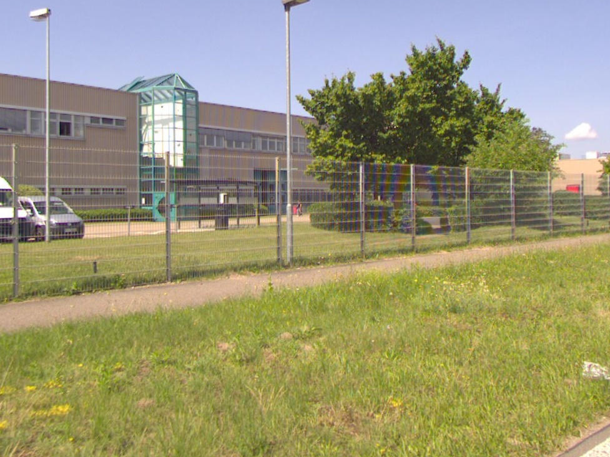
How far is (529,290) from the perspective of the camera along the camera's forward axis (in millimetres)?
9369

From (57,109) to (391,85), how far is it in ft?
90.4

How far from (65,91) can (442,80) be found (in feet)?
95.1

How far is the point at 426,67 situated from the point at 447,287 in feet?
65.5

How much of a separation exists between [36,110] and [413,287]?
40628 mm

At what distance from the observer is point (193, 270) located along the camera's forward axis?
10.4 m

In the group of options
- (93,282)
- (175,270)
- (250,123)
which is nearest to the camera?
(93,282)

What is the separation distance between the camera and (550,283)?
10363 mm

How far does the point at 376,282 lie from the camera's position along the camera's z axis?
29.9 feet

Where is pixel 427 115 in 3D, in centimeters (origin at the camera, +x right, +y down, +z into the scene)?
(615, -556, 3209)

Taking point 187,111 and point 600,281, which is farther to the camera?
point 187,111

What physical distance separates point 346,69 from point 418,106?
18.4 ft

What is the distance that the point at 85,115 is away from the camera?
45318 millimetres

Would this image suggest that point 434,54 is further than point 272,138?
No

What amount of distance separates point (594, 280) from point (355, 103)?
57.2ft

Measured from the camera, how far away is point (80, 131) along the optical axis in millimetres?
45554

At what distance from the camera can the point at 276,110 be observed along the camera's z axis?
2487 inches

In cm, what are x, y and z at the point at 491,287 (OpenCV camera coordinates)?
(274, 83, 974)

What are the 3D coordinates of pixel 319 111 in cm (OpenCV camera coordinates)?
(66, -546, 3011)

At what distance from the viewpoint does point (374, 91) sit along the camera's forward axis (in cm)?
2812

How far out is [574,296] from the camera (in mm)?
9117

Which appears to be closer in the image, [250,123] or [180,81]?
[180,81]

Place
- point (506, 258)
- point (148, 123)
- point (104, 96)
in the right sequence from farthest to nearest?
point (148, 123) > point (104, 96) > point (506, 258)
